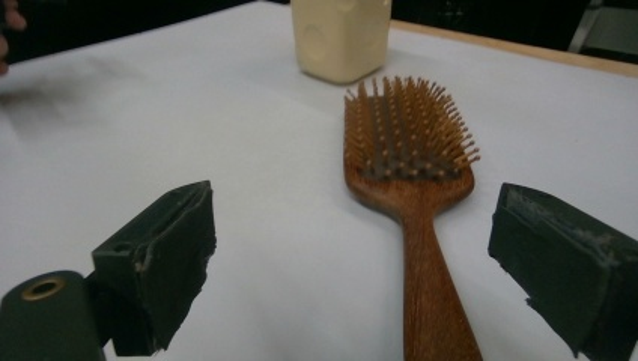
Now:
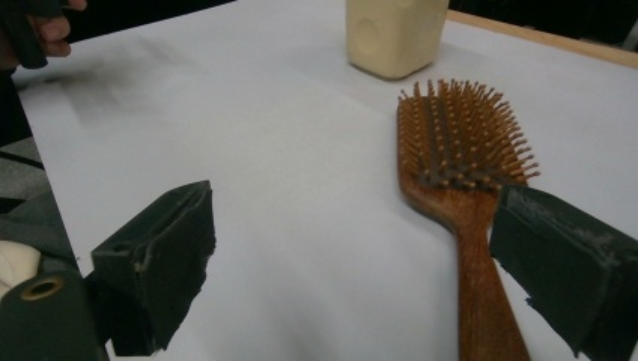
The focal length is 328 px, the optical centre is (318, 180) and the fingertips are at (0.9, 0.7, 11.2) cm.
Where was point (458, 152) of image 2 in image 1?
[398, 141]
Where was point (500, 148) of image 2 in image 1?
[441, 136]
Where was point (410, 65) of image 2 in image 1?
[358, 69]
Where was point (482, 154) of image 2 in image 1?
[423, 142]
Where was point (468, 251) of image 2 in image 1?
[413, 238]
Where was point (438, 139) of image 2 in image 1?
[379, 130]
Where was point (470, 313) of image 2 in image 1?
[414, 300]
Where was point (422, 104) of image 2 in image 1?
[366, 101]
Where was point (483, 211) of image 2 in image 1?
[428, 199]
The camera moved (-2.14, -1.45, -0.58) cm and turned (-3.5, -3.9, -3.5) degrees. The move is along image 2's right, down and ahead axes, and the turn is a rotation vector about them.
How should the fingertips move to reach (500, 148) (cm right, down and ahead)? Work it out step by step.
Same point in image 1: (441, 136)
Lens distortion: small
With the camera's turn undone = (441, 136) rotated by (3.5, 3.9, 3.5) degrees = (472, 122)
Disparity in x = 472 - 500 = -28 px
Pixels from centre = 472 - 318 = 154 px
Depth = (focal length * move right - pixels from centre * move ahead) / disparity = (328 * (-2.14) - 154 * (-0.58)) / (-28) = (-701.92 - (-89.32)) / (-28) = -612.6 / (-28) = 21.9 cm
Right of the camera = (x - centre x) * depth / focal length = (500 - 318) * 21.9 / 328 = 12.2 cm
Down from the camera = (y - centre y) * depth / focal length = (148 - 180) * 21.9 / 328 = -2.1 cm
Offset = (right, down, depth) - fingertips = (12.2, -2.1, 21.9) - (0.9, 0.7, 11.2) = (11.3, -2.8, 10.7) cm
If I closed now, would that point be between the fingertips? no
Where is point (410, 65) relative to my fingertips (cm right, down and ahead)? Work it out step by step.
Same point in image 1: (358, 69)
Lens distortion: small
With the camera's turn undone = (358, 69) rotated by (3.5, 3.9, 3.5) degrees = (390, 48)
Disparity in x = 390 - 410 = -20 px
Pixels from centre = 390 - 318 = 72 px
Depth = (focal length * move right - pixels from centre * move ahead) / disparity = (328 * (-2.14) - 72 * (-0.58)) / (-20) = (-701.92 - (-41.76)) / (-20) = -660.16 / (-20) = 33.0 cm
Right of the camera = (x - centre x) * depth / focal length = (410 - 318) * 33.0 / 328 = 9.3 cm
Down from the camera = (y - centre y) * depth / focal length = (65 - 180) * 33.0 / 328 = -11.6 cm
Offset = (right, down, depth) - fingertips = (9.3, -11.6, 33.0) - (0.9, 0.7, 11.2) = (8.4, -12.3, 21.8) cm
If I closed now, would that point be between the fingertips? no
